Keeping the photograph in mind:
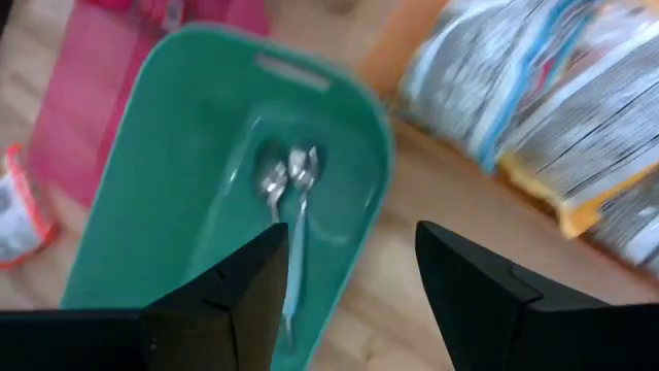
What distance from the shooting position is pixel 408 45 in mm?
288

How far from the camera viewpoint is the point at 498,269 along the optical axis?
72 millimetres

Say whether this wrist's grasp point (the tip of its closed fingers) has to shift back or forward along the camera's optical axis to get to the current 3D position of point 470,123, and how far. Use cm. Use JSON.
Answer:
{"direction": "forward", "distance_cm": 8.9}

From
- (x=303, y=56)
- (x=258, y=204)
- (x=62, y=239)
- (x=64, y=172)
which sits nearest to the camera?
(x=303, y=56)

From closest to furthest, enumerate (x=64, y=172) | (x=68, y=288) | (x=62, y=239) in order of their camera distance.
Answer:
(x=68, y=288), (x=64, y=172), (x=62, y=239)

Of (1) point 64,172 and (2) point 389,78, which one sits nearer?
(2) point 389,78

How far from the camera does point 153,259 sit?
0.304 metres

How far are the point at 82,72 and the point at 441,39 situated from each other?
0.381 m

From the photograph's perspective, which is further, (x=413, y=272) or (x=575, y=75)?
(x=413, y=272)

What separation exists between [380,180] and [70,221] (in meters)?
0.398

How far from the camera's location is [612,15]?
0.688 ft

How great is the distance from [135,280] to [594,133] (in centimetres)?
35.9

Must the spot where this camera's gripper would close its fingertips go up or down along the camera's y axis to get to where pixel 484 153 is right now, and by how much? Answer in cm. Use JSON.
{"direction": "up", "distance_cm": 3.7}

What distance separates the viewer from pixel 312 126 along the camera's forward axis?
1.017 feet

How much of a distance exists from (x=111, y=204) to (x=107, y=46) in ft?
0.812

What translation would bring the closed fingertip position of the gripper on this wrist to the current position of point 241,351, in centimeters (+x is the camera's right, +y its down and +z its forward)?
(-2.7, 1.3, -4.6)

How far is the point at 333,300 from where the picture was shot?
299 mm

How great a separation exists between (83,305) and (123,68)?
0.273 m

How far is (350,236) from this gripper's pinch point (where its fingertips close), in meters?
0.189

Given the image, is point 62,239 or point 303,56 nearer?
point 303,56

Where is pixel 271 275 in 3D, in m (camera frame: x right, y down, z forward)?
(-0.014, 0.022, 0.082)

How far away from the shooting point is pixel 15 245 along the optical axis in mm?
409

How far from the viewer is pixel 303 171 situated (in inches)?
11.98

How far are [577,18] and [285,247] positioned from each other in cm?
21.4

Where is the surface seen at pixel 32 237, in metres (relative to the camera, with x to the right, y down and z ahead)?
(-0.360, 0.065, 0.404)

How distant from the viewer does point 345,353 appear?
0.988 ft

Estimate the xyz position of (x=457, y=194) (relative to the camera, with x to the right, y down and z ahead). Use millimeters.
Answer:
(105, 8, 274)
